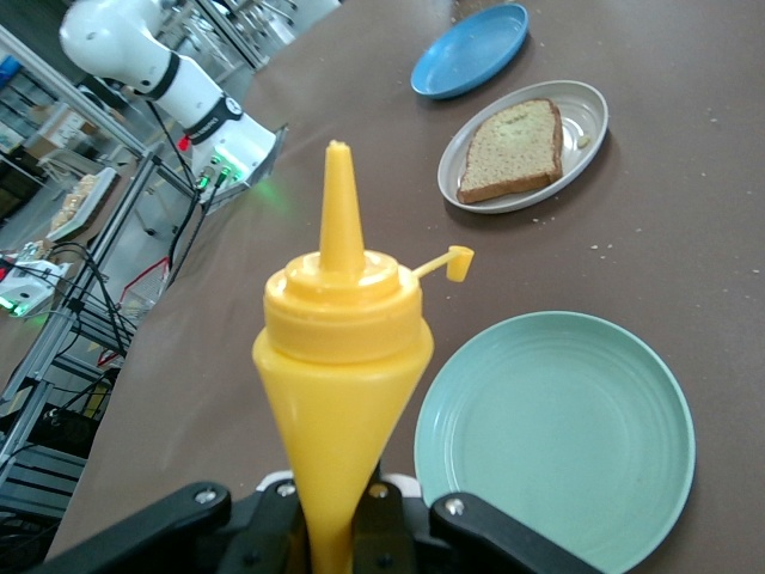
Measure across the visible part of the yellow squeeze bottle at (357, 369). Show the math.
True size ~ 3.7 cm
Opposite edges: (260, 332), (411, 390)
Apparent size = sqrt((411 - 260)**2 + (390 - 332)**2) = 162 px
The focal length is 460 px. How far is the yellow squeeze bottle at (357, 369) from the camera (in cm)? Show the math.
Depth = focal length * true size / apparent size = 460 * 3.7 / 162 = 10.5 cm
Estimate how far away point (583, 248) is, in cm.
42.7
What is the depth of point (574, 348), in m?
0.366
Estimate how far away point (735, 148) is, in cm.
39.7
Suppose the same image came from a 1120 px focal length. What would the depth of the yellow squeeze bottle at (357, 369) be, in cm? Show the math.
Depth = focal length * true size / apparent size = 1120 * 3.7 / 162 = 25.6 cm
